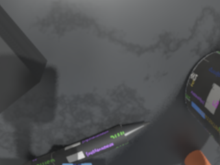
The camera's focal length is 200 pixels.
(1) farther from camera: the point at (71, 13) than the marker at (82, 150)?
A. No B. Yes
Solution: A.
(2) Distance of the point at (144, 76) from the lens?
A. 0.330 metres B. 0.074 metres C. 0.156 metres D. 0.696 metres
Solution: C.
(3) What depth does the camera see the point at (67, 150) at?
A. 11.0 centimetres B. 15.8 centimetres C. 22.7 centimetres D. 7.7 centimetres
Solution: B.
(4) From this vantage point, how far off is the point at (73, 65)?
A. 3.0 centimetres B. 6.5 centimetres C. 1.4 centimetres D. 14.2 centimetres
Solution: D.
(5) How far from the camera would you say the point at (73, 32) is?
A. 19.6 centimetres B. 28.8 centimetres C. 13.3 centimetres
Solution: C.
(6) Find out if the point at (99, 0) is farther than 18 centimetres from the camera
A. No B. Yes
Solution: A.
